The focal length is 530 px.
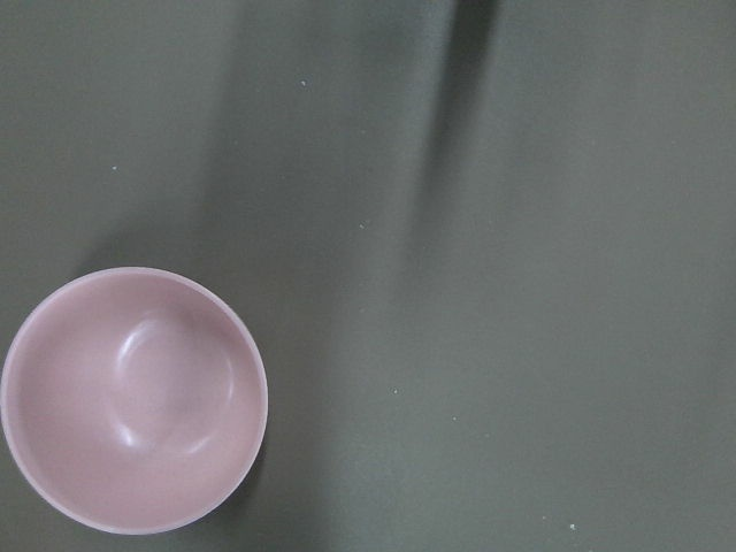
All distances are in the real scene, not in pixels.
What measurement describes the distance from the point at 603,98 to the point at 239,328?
0.248 metres

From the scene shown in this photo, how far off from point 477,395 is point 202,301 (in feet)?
0.553

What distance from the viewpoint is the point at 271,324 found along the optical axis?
32.0 centimetres

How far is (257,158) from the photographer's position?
31.7 cm

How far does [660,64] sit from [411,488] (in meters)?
0.294

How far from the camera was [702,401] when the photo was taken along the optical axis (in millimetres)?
320

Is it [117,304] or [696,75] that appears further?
[696,75]

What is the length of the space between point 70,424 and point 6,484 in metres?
0.071

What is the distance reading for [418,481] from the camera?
32.1cm

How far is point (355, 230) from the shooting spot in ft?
1.044

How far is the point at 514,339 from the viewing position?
1.049 feet

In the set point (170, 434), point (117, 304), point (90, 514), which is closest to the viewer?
point (90, 514)

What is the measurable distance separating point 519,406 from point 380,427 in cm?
8.5

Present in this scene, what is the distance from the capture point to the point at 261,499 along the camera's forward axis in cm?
32.2

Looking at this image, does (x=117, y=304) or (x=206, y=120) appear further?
(x=206, y=120)

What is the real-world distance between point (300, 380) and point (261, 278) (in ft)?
0.215

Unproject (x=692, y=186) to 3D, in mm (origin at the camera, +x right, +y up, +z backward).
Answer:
(193, 52, -317)

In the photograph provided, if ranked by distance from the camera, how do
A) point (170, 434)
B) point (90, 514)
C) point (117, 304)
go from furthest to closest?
point (170, 434), point (117, 304), point (90, 514)

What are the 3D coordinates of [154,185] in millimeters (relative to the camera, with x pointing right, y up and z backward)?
(-128, 53, -318)

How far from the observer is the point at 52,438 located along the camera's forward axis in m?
0.282

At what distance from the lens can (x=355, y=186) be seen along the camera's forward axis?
318 millimetres

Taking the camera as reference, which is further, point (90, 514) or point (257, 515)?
point (257, 515)

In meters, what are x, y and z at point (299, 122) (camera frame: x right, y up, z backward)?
(-0.042, 0.090, -0.317)
